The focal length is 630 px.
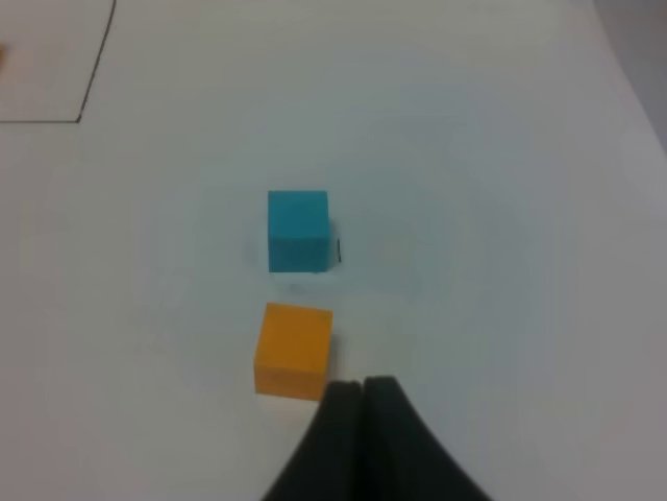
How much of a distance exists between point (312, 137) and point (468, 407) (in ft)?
0.83

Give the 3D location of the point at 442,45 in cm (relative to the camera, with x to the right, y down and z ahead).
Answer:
(10.6, -19.9, 60.3)

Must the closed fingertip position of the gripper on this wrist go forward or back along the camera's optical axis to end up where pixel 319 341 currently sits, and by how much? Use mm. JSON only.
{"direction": "forward", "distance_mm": 239}

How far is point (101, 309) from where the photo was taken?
1.338ft

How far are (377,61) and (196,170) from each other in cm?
21.0

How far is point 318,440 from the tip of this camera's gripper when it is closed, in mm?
28

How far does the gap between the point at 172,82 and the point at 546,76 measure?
337 millimetres

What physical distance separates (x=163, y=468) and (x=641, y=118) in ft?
1.57

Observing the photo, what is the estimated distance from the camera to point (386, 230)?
1.519 feet

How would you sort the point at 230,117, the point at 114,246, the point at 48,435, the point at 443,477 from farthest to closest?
the point at 230,117 → the point at 114,246 → the point at 48,435 → the point at 443,477

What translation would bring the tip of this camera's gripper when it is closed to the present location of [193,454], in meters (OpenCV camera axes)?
(-0.082, 0.082, 0.236)

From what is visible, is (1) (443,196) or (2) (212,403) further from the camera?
(1) (443,196)

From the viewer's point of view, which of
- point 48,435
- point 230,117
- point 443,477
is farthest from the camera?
point 230,117

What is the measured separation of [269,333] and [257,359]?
0.02m

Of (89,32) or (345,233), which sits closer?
(345,233)

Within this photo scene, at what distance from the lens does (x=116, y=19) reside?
597 mm

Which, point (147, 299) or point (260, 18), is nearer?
point (147, 299)

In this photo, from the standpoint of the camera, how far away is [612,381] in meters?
0.40

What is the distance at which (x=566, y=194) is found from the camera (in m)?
0.49

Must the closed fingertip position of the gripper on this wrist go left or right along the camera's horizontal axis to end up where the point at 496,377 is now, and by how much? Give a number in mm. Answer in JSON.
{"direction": "right", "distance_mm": 99}

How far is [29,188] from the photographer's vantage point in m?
0.46

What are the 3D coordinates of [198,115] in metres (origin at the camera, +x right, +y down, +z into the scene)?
(-0.110, -0.115, 0.524)

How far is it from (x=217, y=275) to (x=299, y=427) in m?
0.12

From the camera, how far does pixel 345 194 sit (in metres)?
0.48

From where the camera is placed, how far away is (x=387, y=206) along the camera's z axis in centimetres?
47.7

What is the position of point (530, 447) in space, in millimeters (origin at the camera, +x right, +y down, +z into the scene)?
(117, 112, 370)

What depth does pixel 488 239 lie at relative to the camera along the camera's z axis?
18.21 inches
